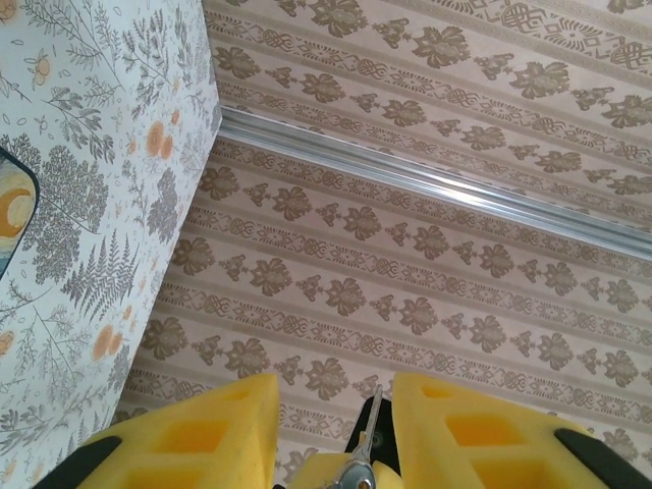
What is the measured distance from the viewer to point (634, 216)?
0.74m

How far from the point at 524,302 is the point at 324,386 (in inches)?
16.10

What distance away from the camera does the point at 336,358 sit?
0.66 meters

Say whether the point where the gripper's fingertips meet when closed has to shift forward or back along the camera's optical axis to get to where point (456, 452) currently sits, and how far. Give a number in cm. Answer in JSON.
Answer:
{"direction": "back", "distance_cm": 3.5}

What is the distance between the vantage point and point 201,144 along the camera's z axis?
612 mm

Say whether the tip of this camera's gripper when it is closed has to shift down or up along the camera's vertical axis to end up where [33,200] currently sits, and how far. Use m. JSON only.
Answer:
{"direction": "up", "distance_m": 0.052}

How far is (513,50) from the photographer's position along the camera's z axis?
0.47 m

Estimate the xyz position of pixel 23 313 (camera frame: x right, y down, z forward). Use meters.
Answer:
(-0.229, 0.051, 0.293)

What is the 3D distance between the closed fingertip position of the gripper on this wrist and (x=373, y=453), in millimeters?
116

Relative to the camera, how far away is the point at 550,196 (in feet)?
2.46

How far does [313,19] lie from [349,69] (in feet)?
0.29

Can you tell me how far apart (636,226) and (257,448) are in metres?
0.94

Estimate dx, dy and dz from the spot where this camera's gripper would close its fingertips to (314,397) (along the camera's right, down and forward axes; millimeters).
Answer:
(-27, 213, 548)

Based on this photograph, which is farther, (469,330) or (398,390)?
(469,330)

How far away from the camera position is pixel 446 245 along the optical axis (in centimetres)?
75.5

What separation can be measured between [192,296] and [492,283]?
0.54 m

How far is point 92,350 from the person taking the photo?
0.43m

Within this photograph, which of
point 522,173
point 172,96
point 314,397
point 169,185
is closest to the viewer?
point 172,96

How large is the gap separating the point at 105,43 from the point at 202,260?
41.6 cm

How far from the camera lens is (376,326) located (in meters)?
0.69

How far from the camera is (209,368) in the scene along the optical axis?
2.061 feet

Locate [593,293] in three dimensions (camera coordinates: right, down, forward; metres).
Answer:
(0.523, 0.097, 0.778)

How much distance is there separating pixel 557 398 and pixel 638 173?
1.338ft

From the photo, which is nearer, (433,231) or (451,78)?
(451,78)

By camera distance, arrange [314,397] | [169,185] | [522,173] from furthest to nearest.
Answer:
[522,173]
[314,397]
[169,185]

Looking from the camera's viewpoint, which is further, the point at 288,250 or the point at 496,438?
the point at 288,250

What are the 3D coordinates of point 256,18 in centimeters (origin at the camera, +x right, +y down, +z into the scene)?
(-9.6, -29.6, 51.5)
